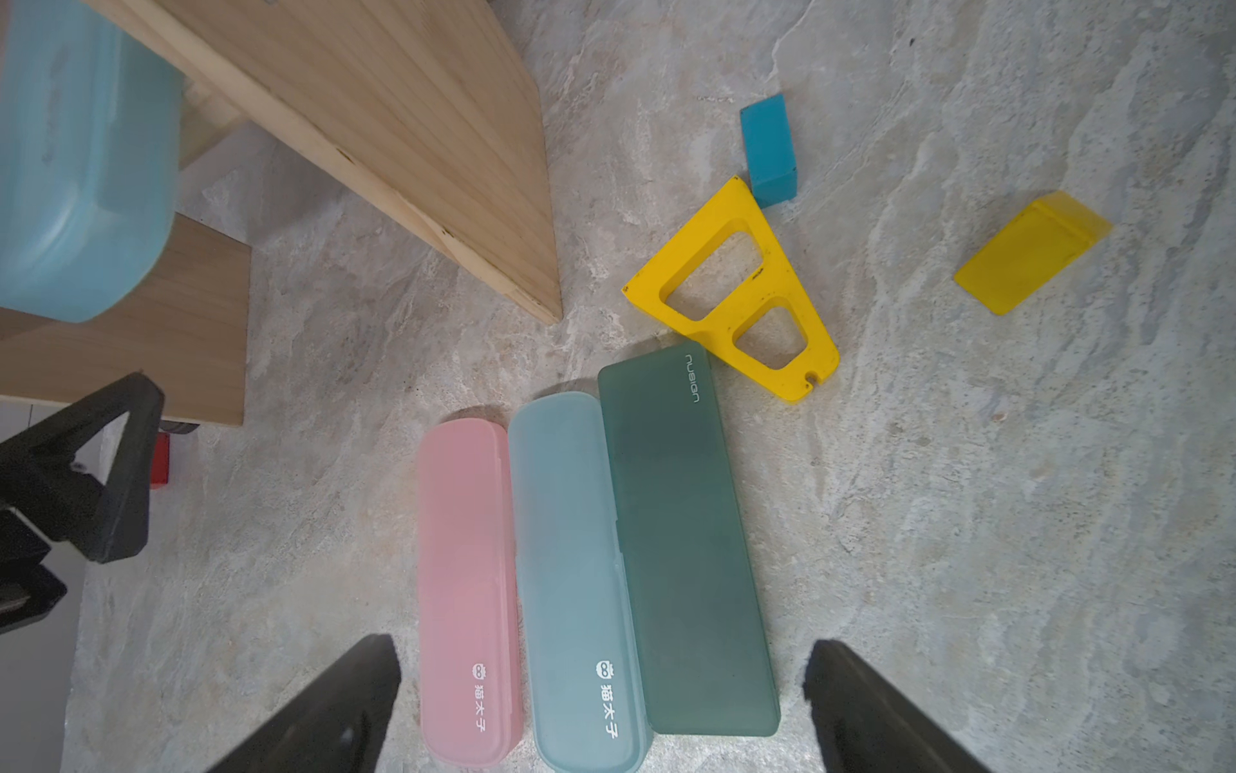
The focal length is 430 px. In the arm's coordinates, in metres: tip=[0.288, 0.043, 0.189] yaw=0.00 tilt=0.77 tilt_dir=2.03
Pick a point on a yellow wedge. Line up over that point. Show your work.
Yellow wedge: at (1031, 252)
Where the gripper would land: (718, 566)
Error right in the picture ≈ 0.151 m
Error up in the picture ≈ 0.139 m
Picture right, in the arm's axes = (cos(yaw), sin(yaw)) = (cos(0.00), sin(0.00)) = (1.000, 0.000)
Picture up, in the arm's axes = (-sin(yaw), cos(yaw)) = (0.000, 1.000)
Move = error right × picture right + error up × picture up = 0.151 × (1.000, 0.000) + 0.139 × (0.000, 1.000) = (0.151, 0.139) m
Target = tip + move = (0.288, 0.043) + (0.151, 0.139) = (0.439, 0.182) m
Distance to move = √(0.151² + 0.139²) = 0.205 m
Lined up before the move (within 0.02 m)? 0.205 ≥ 0.02, so no
